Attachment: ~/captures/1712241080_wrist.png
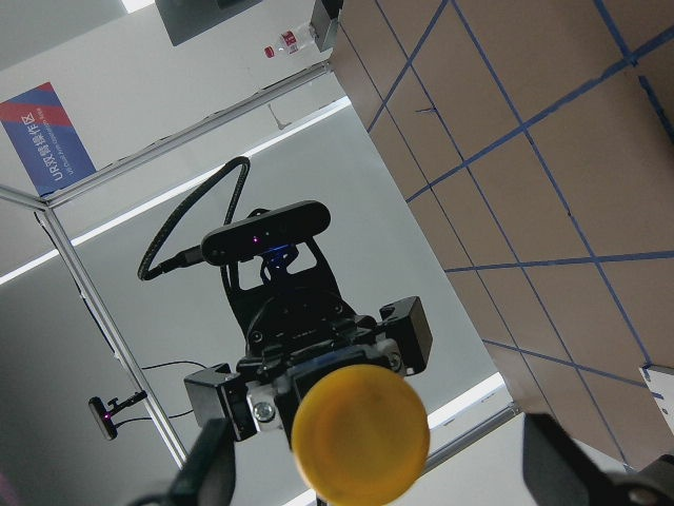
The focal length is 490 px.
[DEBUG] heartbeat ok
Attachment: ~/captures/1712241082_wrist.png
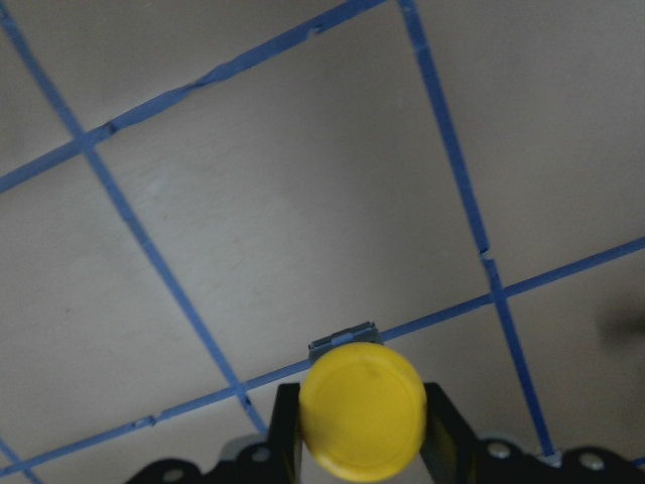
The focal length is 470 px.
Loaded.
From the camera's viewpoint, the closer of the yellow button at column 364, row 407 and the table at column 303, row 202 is the yellow button.
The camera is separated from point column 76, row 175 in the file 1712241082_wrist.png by 34.4 centimeters.
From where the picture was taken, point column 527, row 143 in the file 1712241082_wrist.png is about 33.2 centimeters away.
